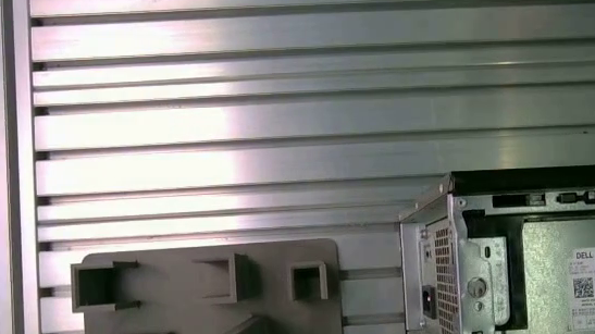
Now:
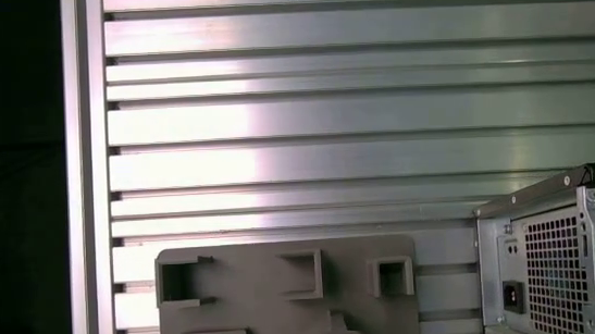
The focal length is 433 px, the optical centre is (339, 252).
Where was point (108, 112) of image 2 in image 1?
[35, 117]
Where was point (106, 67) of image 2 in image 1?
[32, 73]
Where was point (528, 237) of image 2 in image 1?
[436, 243]
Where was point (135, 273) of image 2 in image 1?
[63, 277]
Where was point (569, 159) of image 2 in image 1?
[495, 163]
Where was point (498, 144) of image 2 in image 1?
[424, 148]
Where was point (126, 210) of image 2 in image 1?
[54, 215]
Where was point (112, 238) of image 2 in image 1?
[39, 243]
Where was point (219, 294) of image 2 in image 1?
[144, 298]
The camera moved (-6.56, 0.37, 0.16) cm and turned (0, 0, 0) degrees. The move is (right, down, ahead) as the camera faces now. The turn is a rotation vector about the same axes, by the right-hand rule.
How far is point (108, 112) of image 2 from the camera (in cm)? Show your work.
In image 1: (35, 117)
Lens distortion: small
Without the rotation = (35, 117) rotated by (0, 0, 0) degrees = (35, 117)
Parallax in x = 35 − 108 = -73 px
Pixels from centre = 35 − 339 = -304 px
Depth = (focal length × move right − pixels from centre × move ahead) ÷ parallax = (433 × (-6.56) − (-304) × 0.16) ÷ (-73) = (-2840.48 − (-48.64)) ÷ (-73) = -2791.84 ÷ (-73) = 38.2 cm
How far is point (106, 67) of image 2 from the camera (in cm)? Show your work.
In image 1: (32, 73)
Lens distortion: small
Without the rotation = (32, 73) rotated by (0, 0, 0) degrees = (32, 73)
Parallax in x = 32 − 106 = -74 px
Pixels from centre = 32 − 339 = -307 px
Depth = (focal length × move right − pixels from centre × move ahead) ÷ parallax = (433 × (-6.56) − (-307) × 0.16) ÷ (-74) = (-2840.48 − (-49.12)) ÷ (-74) = -2791.36 ÷ (-74) = 37.7 cm
